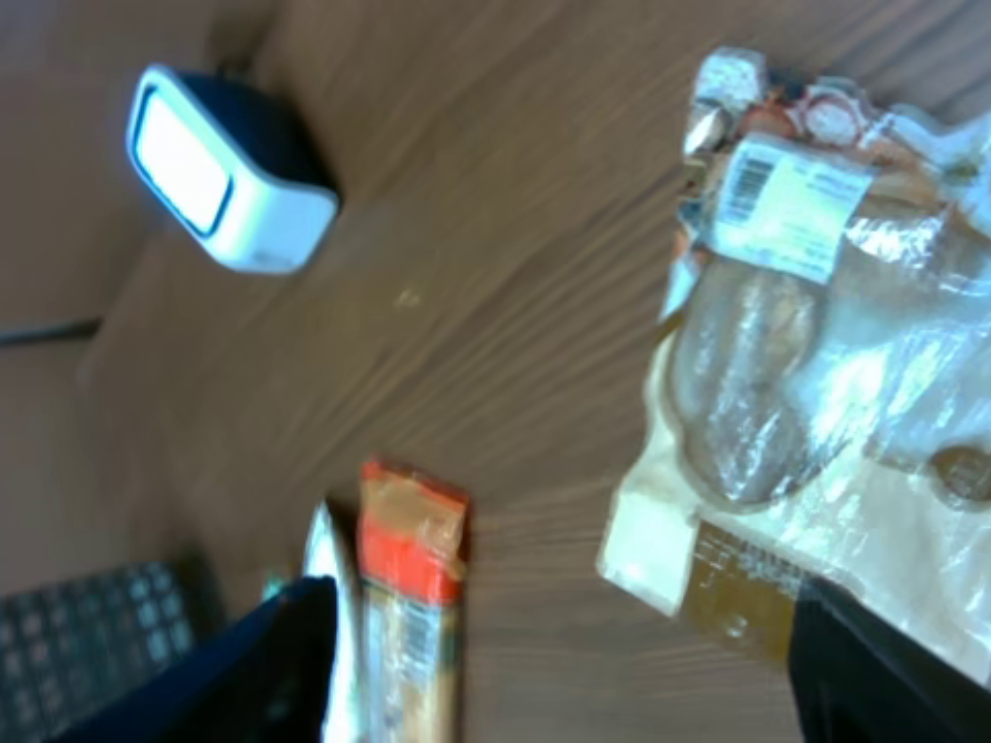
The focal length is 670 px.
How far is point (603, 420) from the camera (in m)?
0.337
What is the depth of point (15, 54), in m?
0.448
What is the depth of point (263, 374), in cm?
58.6
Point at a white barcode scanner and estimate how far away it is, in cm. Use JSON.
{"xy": [221, 153], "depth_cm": 42.1}
